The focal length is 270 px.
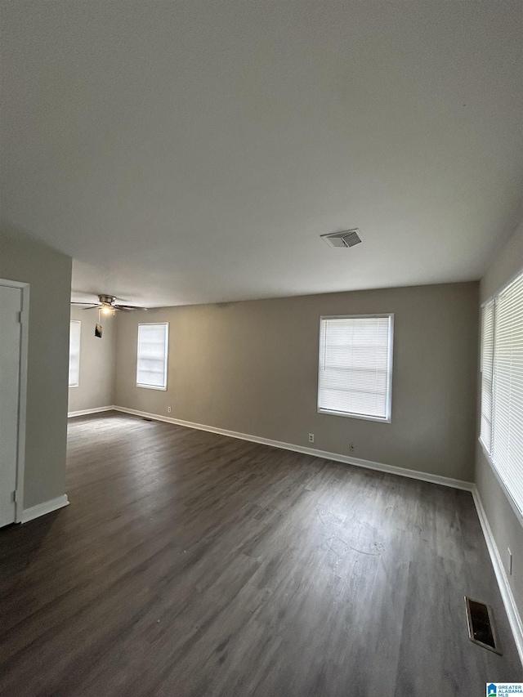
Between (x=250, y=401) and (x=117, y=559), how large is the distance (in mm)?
3188

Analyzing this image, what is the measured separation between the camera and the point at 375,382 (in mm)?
4012

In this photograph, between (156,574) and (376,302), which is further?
(376,302)

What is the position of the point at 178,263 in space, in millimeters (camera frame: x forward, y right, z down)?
(2969, -901, -923)

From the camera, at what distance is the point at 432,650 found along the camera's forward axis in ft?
5.01

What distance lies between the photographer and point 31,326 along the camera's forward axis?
259 cm

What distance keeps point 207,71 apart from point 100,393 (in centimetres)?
744

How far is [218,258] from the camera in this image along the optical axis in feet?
9.06

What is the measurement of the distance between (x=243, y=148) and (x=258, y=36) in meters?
0.45

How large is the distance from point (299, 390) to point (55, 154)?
13.2 feet

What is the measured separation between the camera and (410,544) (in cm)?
239

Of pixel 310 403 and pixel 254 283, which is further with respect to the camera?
pixel 310 403

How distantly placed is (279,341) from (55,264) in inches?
128

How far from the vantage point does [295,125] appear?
108cm

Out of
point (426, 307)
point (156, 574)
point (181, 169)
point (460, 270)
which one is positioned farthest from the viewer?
point (426, 307)

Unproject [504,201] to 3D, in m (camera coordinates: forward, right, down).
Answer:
(1.58, 1.40, -0.85)

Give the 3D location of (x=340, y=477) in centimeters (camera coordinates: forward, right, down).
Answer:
(366, 106, 173)

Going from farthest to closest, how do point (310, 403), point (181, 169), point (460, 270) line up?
point (310, 403), point (460, 270), point (181, 169)

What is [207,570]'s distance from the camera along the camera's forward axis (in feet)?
6.67

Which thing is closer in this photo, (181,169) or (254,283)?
(181,169)

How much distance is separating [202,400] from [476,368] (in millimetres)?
4650

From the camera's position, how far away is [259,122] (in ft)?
3.55

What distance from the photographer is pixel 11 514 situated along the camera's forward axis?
2.48 m
